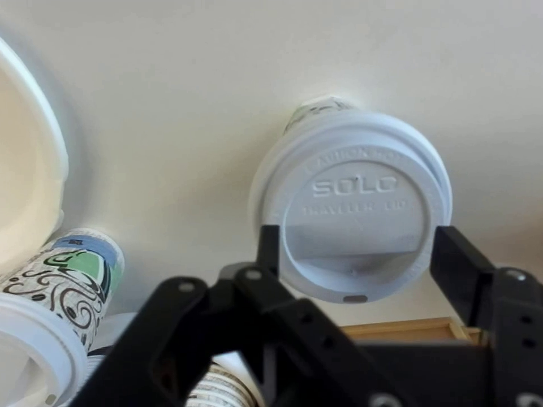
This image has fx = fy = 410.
what depth is pixel 432,126 at
[1] 29.7 cm [2] 55.8 cm
-> [1]
How far would I have to move to get from pixel 200,64 to pixel 85,173 in a straight line?
[1] 7.0 cm [2] 12.5 cm [3] 40.3 cm [4] 22.5 cm
-> [2]
Please report the distance between the lens and pixel 72,231.
[1] 128.4 cm [2] 33.5 cm [3] 251.3 cm [4] 65.6 cm
-> [2]
How far is pixel 257,141 from where the picture was taken?
[1] 16.0 cm [2] 8.3 cm [3] 30.7 cm [4] 58.8 cm
-> [3]
